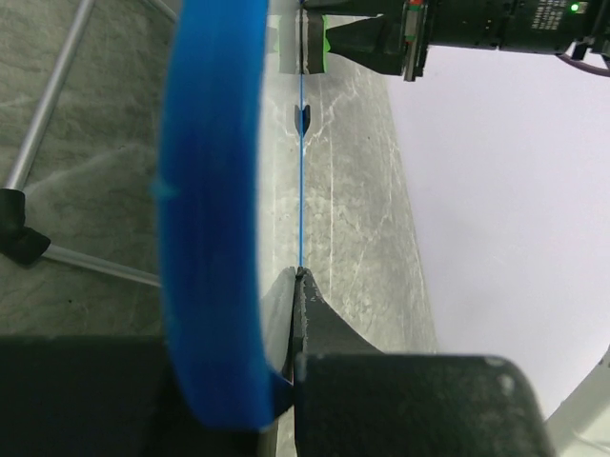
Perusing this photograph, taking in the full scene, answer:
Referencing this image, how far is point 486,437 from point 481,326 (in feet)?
2.55

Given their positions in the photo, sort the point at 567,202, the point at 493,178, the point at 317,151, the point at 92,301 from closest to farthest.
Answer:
the point at 92,301 → the point at 317,151 → the point at 567,202 → the point at 493,178

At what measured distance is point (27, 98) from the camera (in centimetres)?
13.6

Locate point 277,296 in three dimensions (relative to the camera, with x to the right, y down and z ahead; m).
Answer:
(-0.008, 0.019, 0.109)

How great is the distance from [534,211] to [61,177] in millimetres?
753

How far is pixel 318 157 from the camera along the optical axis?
375 mm

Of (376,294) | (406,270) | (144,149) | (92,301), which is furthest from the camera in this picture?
(406,270)

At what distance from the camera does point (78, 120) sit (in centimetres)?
15.3

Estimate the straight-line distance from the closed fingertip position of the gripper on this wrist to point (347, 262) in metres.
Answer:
0.24

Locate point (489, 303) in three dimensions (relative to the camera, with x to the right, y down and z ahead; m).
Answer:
(0.356, 0.139, 0.711)

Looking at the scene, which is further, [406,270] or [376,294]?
[406,270]

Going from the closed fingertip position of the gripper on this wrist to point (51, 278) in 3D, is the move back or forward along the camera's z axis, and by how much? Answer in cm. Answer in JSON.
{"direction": "back", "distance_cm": 1.8}

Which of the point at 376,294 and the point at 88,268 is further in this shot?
the point at 376,294

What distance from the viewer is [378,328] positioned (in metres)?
0.43

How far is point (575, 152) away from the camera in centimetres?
66.1

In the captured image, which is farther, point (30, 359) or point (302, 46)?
point (302, 46)

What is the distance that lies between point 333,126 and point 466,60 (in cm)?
50.2

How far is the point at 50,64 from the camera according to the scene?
0.15 meters

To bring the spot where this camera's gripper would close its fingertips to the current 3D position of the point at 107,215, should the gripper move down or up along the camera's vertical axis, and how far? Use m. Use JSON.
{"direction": "up", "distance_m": 0.024}

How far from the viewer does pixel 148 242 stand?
172 mm

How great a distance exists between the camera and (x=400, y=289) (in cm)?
54.9

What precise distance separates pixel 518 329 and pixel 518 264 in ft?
0.40

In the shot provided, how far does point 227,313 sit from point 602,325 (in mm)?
791

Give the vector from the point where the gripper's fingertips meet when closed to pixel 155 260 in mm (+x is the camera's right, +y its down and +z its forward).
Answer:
(-63, -4, 24)

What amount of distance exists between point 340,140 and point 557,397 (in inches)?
23.82

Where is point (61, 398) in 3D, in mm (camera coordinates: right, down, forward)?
(-21, 14, 32)

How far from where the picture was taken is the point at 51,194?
13.8 cm
